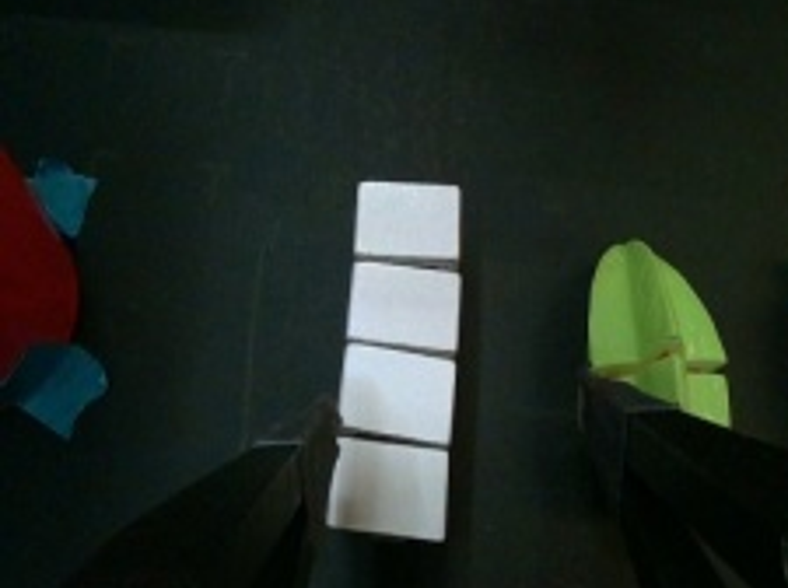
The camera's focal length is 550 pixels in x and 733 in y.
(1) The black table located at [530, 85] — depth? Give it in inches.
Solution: 8.8 inches.
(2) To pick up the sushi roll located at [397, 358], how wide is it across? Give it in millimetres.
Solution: 33 millimetres.
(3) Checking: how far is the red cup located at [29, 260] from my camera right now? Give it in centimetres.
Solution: 15.9 centimetres.
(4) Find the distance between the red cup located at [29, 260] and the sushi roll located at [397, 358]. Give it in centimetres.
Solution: 11.0 centimetres.
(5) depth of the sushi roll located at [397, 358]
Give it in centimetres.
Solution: 17.0 centimetres.
